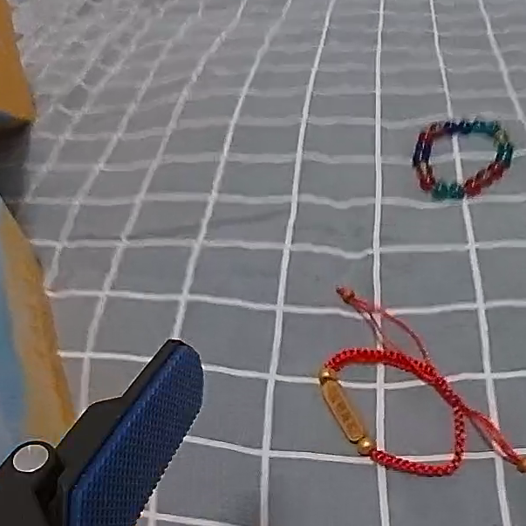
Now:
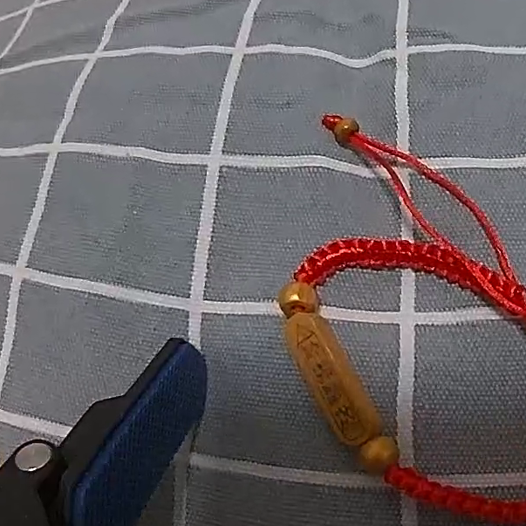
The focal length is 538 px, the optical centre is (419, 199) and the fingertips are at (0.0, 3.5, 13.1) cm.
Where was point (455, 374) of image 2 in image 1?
[403, 409]
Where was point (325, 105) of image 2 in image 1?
[336, 280]
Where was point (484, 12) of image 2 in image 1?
[423, 224]
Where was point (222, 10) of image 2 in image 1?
[273, 220]
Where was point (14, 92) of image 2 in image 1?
[142, 259]
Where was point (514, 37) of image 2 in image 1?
[438, 239]
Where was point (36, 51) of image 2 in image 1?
[152, 233]
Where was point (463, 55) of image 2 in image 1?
[409, 253]
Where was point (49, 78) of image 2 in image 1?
[167, 254]
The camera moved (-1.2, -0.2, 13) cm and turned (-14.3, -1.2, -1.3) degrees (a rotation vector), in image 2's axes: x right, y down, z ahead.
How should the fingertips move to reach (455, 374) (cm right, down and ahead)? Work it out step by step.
Match in image 1: (403, 409)
Lens distortion: too large to triangulate
Depth ≈ 10.7 cm
Right of the camera = (x - centre x) · depth / focal length = (455 - 419) · 10.7 / 538 = 0.7 cm
Down from the camera = (y - centre y) · depth / focal length = (374 - 199) · 10.7 / 538 = 3.5 cm
Offset = (right, down, depth) - fingertips = (0.7, 3.5, 10.7) - (0.0, 3.5, 13.1) = (0.7, 0.0, -2.4) cm
Between the fingers? yes
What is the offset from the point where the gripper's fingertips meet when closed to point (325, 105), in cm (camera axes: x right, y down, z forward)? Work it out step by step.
Match in image 1: (336, 280)
Lens distortion: too large to triangulate
Depth ≈ 13.8 cm
Right of the camera = (x - centre x) · depth / focal length = (325 - 419) · 13.8 / 538 = -2.4 cm
Down from the camera = (y - centre y) · depth / focal length = (105 - 199) · 13.8 / 538 = -2.4 cm
Offset = (right, down, depth) - fingertips = (-2.4, -2.4, 13.8) - (0.0, 3.5, 13.1) = (-2.4, -5.9, 0.7) cm
Between the fingers? no
